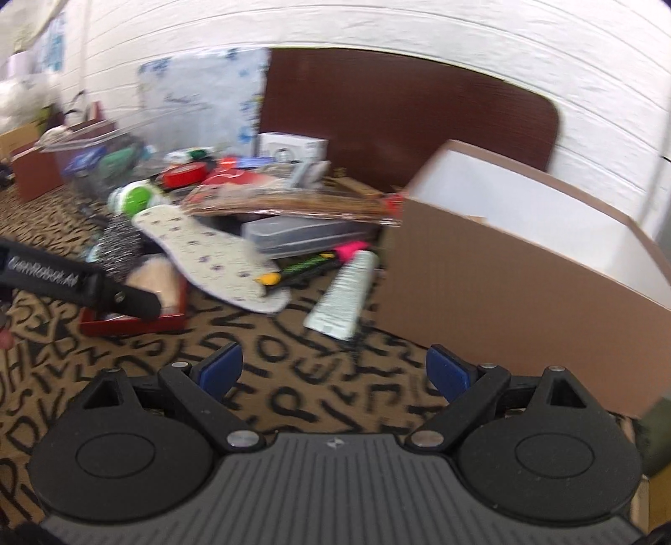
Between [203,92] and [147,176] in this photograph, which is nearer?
[147,176]

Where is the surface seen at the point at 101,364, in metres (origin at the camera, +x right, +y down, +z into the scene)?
(-0.186, 0.072, 0.187)

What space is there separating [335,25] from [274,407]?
0.57m

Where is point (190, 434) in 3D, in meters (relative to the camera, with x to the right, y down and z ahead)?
(-0.030, 0.033, 0.053)

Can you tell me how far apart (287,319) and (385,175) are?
0.32 metres

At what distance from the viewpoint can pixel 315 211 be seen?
12.51 inches

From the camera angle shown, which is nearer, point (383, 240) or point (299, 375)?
point (299, 375)

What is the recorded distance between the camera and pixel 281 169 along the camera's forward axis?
1.408ft

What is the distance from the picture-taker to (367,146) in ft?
1.55

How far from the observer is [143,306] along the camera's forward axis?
0.542 feet

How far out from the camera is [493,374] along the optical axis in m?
0.08

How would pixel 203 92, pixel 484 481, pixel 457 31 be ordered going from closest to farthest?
pixel 484 481, pixel 457 31, pixel 203 92

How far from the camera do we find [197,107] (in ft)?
1.91

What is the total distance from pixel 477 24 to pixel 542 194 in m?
0.28

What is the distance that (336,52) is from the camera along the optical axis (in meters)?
0.41

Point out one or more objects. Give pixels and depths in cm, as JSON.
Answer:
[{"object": "white tube", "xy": [344, 293], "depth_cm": 28.9}]

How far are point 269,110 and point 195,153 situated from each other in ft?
0.52

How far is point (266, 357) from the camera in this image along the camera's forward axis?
0.760 ft
